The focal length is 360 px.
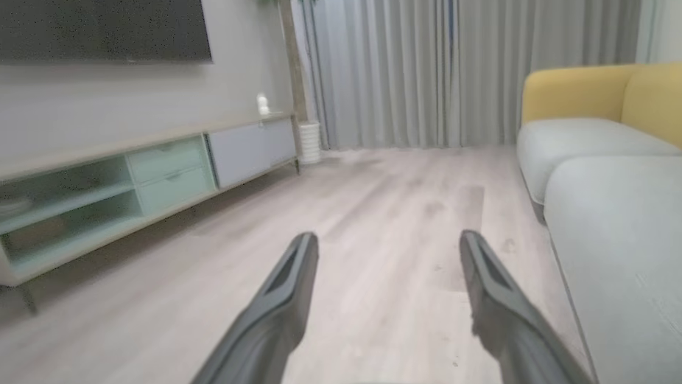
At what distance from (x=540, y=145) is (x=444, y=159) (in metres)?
1.329

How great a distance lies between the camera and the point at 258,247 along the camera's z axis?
1.728 m

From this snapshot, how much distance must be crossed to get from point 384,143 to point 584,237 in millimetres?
3076

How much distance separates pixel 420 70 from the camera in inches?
137.30

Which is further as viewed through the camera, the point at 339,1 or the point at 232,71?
the point at 339,1

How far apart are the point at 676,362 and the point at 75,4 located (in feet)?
7.741

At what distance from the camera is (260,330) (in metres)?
0.073

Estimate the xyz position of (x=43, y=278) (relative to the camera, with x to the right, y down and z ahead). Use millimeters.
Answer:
(-1276, 377, 1651)

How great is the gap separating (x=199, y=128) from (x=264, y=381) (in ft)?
7.299

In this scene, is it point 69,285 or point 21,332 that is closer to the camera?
point 21,332

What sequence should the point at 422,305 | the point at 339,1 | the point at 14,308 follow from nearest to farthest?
1. the point at 422,305
2. the point at 14,308
3. the point at 339,1

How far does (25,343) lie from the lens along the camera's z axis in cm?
121.0

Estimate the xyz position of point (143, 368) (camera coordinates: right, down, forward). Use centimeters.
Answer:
(-54.9, 49.2, 103.3)

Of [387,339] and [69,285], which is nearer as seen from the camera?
[387,339]

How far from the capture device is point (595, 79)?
2.182 meters

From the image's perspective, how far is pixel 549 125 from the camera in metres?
2.003

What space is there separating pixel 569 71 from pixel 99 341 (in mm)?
2868

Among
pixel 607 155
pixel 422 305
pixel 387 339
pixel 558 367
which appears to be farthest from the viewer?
pixel 607 155

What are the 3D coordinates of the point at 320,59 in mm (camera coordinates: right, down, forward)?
(-204, -1364, 3837)

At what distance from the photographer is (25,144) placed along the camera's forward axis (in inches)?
66.27

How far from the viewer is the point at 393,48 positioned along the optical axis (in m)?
3.536

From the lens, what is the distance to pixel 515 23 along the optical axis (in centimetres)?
306.0

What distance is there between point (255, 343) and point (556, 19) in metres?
3.734
